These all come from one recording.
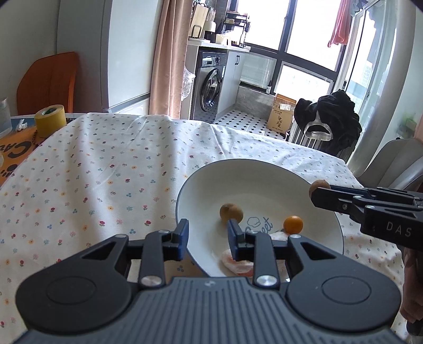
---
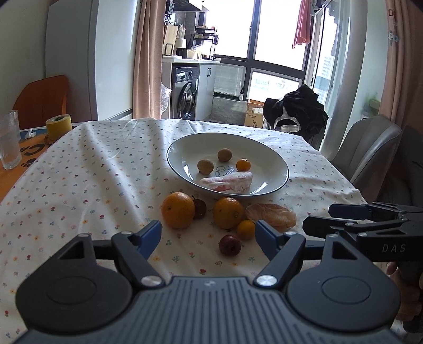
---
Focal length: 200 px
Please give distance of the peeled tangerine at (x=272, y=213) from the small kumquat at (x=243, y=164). About 122 mm apart.
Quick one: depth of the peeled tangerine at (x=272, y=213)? The peeled tangerine at (x=272, y=213) sits about 246 mm away.
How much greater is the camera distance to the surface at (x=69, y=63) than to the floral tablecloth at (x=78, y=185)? Just about 477 mm.
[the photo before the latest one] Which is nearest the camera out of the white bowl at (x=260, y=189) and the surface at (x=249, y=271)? The closer one is the surface at (x=249, y=271).
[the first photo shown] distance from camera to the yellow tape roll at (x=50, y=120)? Maybe 309 mm.
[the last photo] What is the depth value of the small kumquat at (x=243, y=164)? Maybe 342 mm.
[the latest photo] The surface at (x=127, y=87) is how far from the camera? It's 1055 mm away.
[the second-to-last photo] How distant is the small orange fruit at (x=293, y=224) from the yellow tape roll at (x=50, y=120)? approx 488 mm
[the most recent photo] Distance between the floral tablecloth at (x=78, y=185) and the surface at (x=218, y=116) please Around 2817 mm, point to point.
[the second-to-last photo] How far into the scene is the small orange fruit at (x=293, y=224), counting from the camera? 221 mm.
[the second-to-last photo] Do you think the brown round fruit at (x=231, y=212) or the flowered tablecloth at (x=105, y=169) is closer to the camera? The nearer one is the brown round fruit.
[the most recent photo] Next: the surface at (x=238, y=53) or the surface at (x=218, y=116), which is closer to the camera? It looks like the surface at (x=238, y=53) is nearer.
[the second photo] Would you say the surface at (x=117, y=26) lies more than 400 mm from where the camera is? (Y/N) Y
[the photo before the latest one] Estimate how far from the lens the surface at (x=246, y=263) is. It's 175 mm away.
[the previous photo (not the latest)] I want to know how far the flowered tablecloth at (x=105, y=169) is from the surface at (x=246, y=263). Around 239 mm, point to point.
